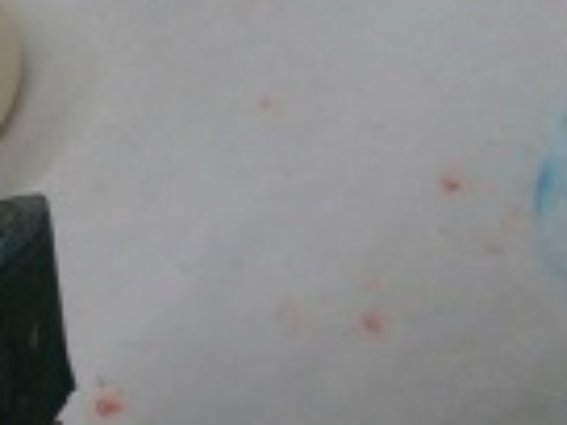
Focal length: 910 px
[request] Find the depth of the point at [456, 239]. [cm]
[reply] 14.9 cm
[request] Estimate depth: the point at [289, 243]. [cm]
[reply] 15.8 cm
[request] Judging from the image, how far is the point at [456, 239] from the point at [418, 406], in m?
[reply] 0.030 m
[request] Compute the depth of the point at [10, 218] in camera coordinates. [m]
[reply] 0.104 m
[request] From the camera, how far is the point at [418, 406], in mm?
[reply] 134 mm
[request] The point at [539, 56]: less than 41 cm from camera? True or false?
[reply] true
